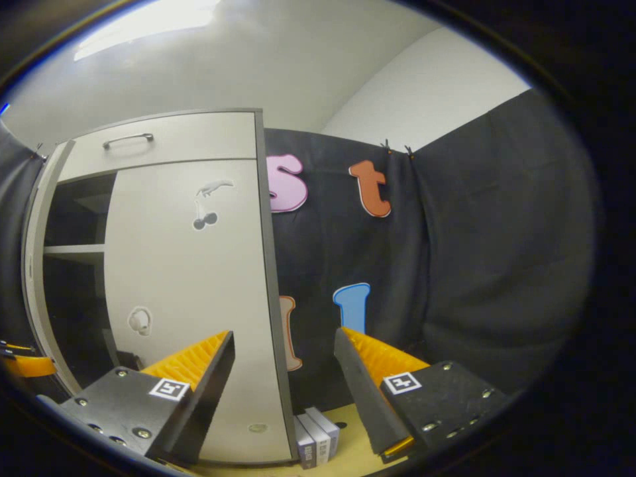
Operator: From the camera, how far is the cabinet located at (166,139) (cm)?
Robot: about 27.1 cm
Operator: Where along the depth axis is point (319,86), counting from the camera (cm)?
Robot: about 143.7 cm
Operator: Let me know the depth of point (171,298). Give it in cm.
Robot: about 22.1 cm
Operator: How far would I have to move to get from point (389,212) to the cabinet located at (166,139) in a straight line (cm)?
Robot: about 75.2 cm
